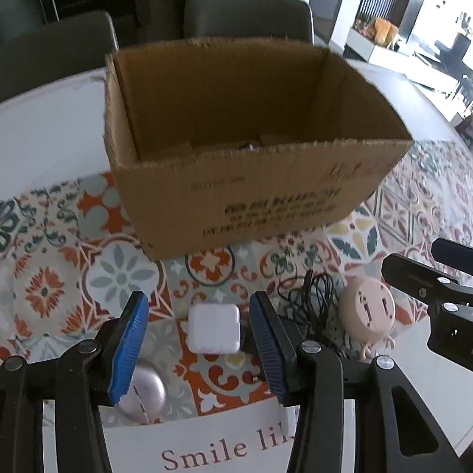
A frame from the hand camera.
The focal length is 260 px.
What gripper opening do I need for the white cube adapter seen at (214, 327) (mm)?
45 millimetres, roughly.
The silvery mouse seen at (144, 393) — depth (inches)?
About 7.2 inches.
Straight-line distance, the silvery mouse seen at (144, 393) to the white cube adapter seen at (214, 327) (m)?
approx 0.083 metres
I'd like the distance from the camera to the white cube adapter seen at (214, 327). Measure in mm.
208 millimetres.
